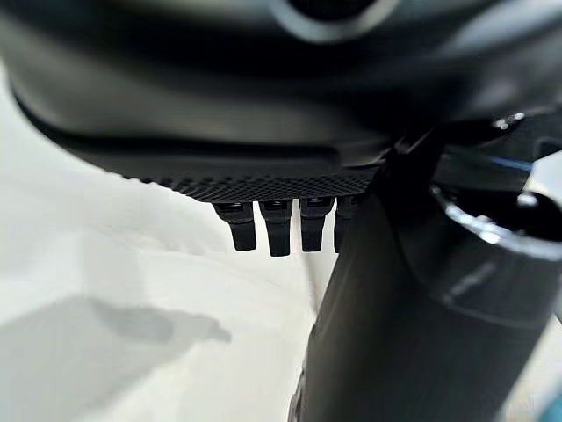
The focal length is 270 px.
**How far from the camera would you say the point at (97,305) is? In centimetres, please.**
21.2 cm

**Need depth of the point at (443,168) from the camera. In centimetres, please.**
5.5 cm

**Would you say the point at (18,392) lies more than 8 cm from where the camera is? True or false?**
True

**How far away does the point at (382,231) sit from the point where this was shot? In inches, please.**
2.4 in

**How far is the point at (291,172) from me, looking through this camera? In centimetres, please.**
7.2 cm

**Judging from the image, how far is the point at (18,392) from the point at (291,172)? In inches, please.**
8.8 in

